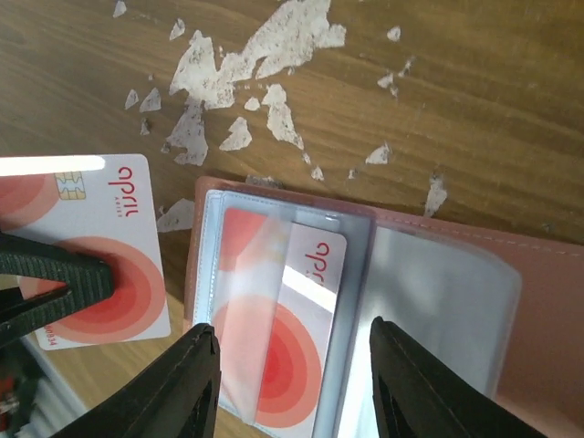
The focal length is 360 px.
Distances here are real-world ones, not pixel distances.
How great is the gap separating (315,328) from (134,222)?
0.080 m

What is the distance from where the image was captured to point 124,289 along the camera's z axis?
0.147 meters

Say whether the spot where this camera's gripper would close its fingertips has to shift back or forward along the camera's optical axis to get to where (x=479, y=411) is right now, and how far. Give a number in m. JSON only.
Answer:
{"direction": "back", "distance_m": 0.042}

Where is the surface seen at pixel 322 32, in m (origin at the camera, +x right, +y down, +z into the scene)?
(0.011, -0.073, 0.137)

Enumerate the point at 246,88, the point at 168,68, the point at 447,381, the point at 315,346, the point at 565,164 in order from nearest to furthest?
the point at 447,381, the point at 565,164, the point at 315,346, the point at 246,88, the point at 168,68

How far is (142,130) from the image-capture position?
193 mm

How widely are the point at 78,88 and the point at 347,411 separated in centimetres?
23.6

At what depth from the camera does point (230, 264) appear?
14.9cm

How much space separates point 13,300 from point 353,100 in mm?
156

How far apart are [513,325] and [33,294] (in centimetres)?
17.3

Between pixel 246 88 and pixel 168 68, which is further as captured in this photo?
pixel 168 68

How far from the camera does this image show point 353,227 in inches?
4.87

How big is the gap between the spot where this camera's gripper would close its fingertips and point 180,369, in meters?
0.034

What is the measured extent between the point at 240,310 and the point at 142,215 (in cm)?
5.4

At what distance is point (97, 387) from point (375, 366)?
0.207 meters

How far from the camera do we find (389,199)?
0.415 feet

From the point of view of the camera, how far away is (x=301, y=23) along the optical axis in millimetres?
142

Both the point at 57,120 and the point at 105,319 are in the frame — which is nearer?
the point at 105,319

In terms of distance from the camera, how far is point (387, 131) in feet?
0.414

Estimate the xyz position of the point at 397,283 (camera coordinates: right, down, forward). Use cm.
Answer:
(3.4, 2.1, 11.6)

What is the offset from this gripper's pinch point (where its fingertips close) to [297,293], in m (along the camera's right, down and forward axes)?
(0.001, -0.006, 0.037)

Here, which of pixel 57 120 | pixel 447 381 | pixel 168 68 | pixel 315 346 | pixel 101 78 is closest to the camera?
pixel 447 381

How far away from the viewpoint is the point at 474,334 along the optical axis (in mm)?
104

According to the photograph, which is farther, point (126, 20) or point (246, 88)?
point (126, 20)

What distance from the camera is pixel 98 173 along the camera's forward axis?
128 mm

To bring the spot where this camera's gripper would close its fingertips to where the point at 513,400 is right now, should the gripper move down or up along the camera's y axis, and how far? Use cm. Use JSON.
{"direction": "down", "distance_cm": 2.3}

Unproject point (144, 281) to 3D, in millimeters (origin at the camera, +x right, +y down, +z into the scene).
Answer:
(-62, 25, 147)
